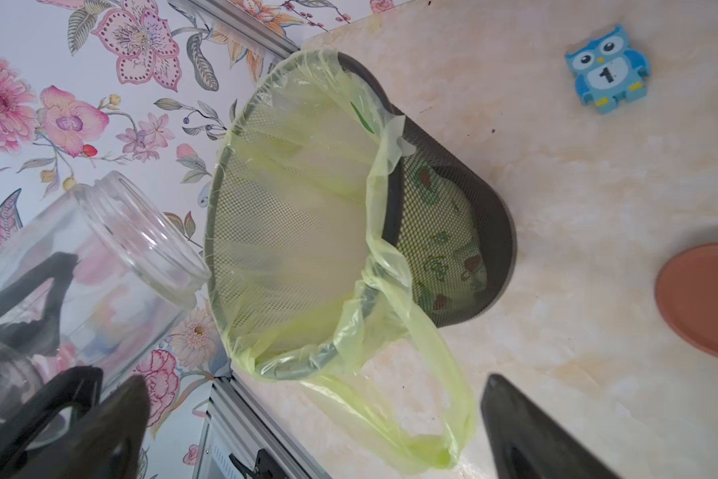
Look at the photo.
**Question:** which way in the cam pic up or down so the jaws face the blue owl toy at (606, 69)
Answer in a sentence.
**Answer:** It's up.

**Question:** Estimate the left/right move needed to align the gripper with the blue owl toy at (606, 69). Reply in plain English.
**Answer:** For the blue owl toy at (606, 69): 28.0 cm to the right.

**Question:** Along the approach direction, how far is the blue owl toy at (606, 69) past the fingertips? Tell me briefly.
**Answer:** Close to 28.7 cm.

